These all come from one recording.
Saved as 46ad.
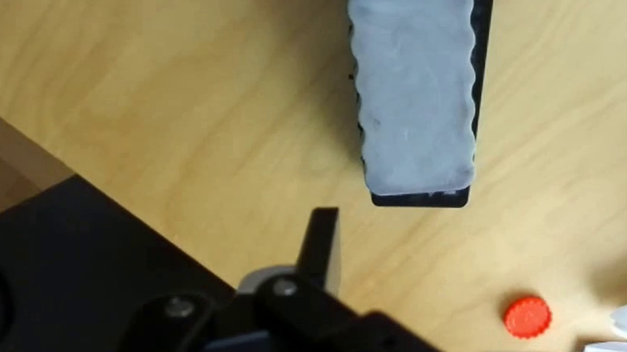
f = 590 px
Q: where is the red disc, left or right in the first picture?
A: right
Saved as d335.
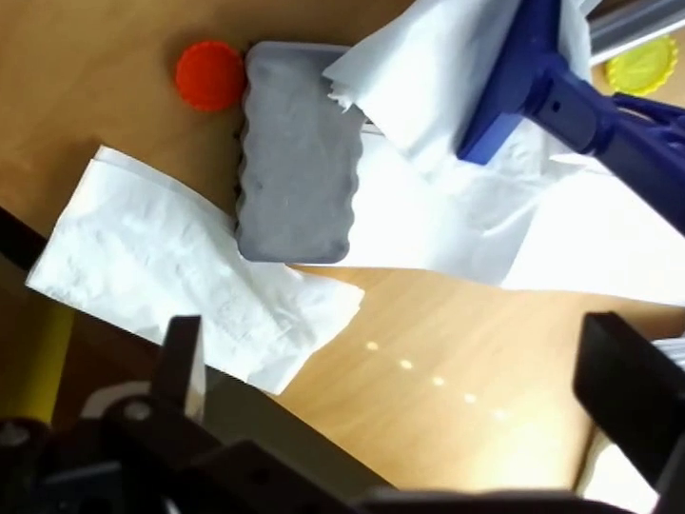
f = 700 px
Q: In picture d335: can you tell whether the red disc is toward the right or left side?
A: left
